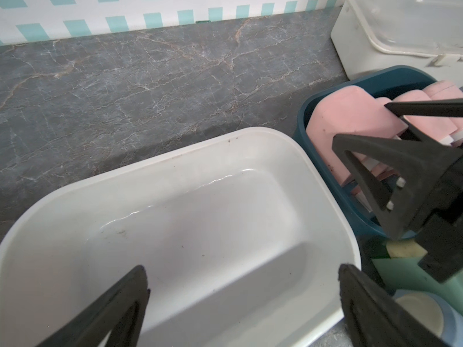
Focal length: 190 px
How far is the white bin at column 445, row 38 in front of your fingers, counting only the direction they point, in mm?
268 mm
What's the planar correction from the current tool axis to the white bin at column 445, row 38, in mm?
right 297 mm, up 120 mm
